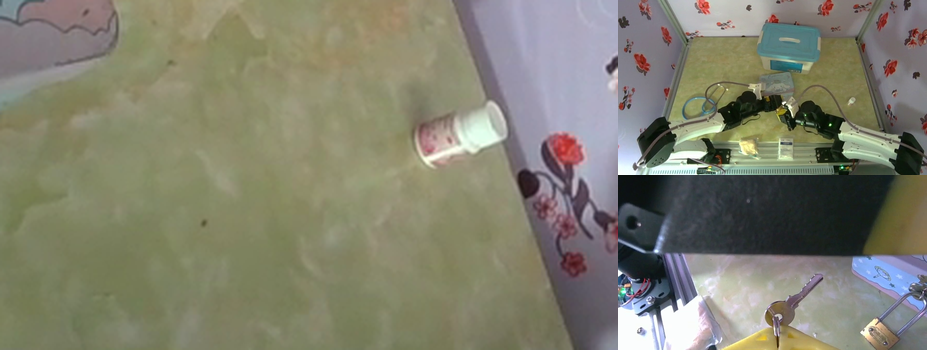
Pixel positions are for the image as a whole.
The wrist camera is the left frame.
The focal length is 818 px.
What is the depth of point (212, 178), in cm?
35.5
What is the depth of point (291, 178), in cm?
40.0
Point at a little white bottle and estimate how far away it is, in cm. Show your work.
Pixel: (459, 134)
Opposite edges: (415, 150), (505, 119)
Apparent size = sqrt((505 - 415)^2 + (150 - 119)^2) = 95 px
Physical size ≈ 5.8 cm
Distance from the camera = focal length * physical size / apparent size = 818 * 5.8 / 95 = 49.9 cm
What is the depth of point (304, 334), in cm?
36.8
